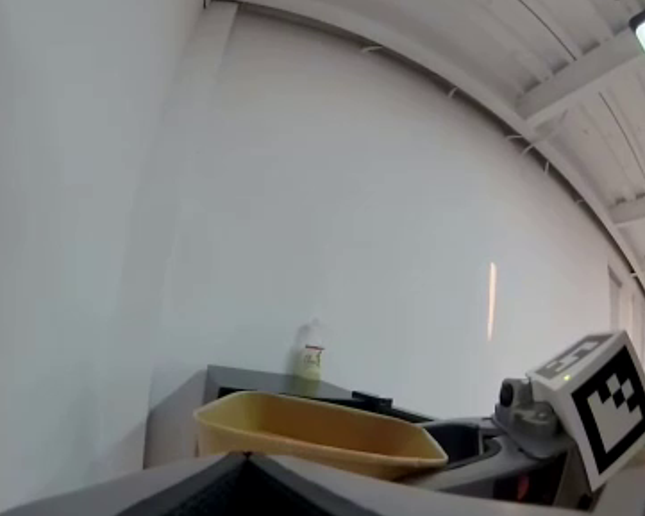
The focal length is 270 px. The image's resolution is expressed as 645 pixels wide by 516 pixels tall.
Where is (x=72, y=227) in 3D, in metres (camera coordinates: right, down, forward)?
(-0.452, -0.086, 0.373)

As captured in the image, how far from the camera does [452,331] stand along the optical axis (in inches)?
46.52

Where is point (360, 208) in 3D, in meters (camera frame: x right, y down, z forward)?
(0.147, -0.194, 1.103)

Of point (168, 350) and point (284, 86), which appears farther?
point (284, 86)

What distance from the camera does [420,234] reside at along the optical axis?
1.210m

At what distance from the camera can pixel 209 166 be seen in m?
0.884

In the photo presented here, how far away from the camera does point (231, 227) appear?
86.4cm

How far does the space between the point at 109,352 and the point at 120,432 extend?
0.244m

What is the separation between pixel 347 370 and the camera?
36.33 inches

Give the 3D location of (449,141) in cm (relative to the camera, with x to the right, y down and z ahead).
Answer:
(69.7, -63.5, 148.7)

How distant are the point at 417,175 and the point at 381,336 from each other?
752 mm

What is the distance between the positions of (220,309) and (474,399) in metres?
1.242

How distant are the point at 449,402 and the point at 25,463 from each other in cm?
144.0

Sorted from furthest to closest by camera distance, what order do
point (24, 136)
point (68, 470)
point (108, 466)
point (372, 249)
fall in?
point (372, 249) → point (108, 466) → point (68, 470) → point (24, 136)

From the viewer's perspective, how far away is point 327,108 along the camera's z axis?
1182mm

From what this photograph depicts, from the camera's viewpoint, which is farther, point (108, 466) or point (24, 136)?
point (108, 466)

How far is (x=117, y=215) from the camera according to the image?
58.8 centimetres

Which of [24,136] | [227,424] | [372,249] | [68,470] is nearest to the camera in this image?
[227,424]

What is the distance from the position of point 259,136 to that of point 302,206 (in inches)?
12.38

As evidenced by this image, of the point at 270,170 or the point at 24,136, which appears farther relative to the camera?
the point at 270,170

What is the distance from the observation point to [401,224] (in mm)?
1175

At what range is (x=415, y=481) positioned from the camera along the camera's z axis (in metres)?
0.113

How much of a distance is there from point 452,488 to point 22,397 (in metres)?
0.539
